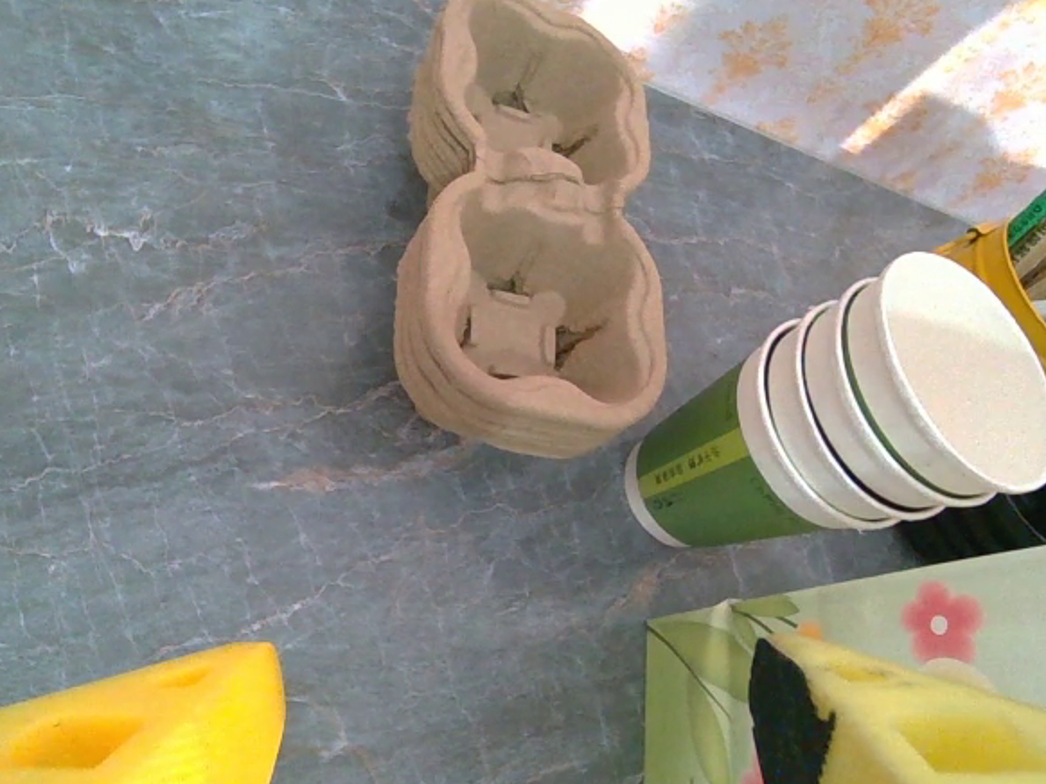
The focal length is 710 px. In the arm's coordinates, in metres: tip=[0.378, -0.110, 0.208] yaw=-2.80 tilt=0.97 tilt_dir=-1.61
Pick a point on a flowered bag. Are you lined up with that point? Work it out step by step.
Flowered bag: pixel (998, 623)
Spot straight below the gripper: (260, 708)
Gap right in the picture ~ 0.156 m
Gap up in the picture ~ 0.018 m
Picture right, in the arm's axes = (cos(yaw), sin(yaw)) = (cos(-2.80), sin(-2.80)) = (-0.942, -0.335)
Picture up, in the arm's axes = (-sin(yaw), cos(yaw)) = (0.335, -0.942)
Move = gap right * picture right + gap up * picture up = 0.156 * (-0.942, -0.335) + 0.018 * (0.335, -0.942) = (-0.141, -0.069) m
New position = tip + move = (0.378, -0.110) + (-0.141, -0.069) = (0.237, -0.179) m
Distance to move = sqrt((-0.141)**2 + (-0.069)**2) = 0.157 m
Lined up (within 0.02 m)? 0.157 >= 0.02, so no
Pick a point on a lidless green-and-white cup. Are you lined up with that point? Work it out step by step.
Lidless green-and-white cup: pixel (710, 479)
Spot straight below the gripper: (260, 708)
Gap right in the picture ~ 0.159 m
Gap up in the picture ~ 0.089 m
Picture right, in the arm's axes = (cos(yaw), sin(yaw)) = (cos(-2.80), sin(-2.80)) = (-0.942, -0.335)
Picture up, in the arm's axes = (-sin(yaw), cos(yaw)) = (0.335, -0.942)
Move = gap right * picture right + gap up * picture up = 0.159 * (-0.942, -0.335) + 0.089 * (0.335, -0.942) = (-0.120, -0.137) m
New position = tip + move = (0.378, -0.110) + (-0.120, -0.137) = (0.258, -0.247) m
Distance to move = sqrt((-0.120)**2 + (-0.137)**2) = 0.182 m
Lined up (within 0.02 m)? 0.182 >= 0.02, so no
